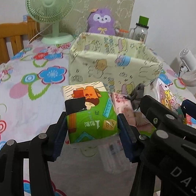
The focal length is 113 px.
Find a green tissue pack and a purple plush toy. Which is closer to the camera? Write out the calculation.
Green tissue pack: at (90, 110), depth ~ 11.0 cm
Purple plush toy: at (102, 21), depth ~ 49.7 cm
Comparison: 11.0 < 49.7
Answer: green tissue pack
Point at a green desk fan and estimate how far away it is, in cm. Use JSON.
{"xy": [50, 5], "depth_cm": 33.6}
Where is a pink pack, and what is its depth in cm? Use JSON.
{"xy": [123, 109], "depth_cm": 20.5}
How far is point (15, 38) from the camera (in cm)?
58.4
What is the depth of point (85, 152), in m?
0.15
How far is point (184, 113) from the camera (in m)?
0.11
